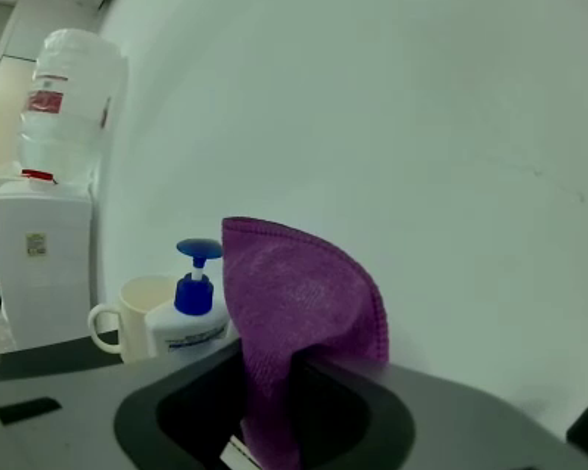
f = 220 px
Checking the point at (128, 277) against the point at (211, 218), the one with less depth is the point at (211, 218).
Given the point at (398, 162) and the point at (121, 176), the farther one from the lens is the point at (121, 176).
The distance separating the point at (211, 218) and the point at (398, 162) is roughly 7.1 inches.
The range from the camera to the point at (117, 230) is 16.0 inches.
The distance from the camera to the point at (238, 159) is 8.0 inches.
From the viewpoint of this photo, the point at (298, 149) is 6.7 inches away.
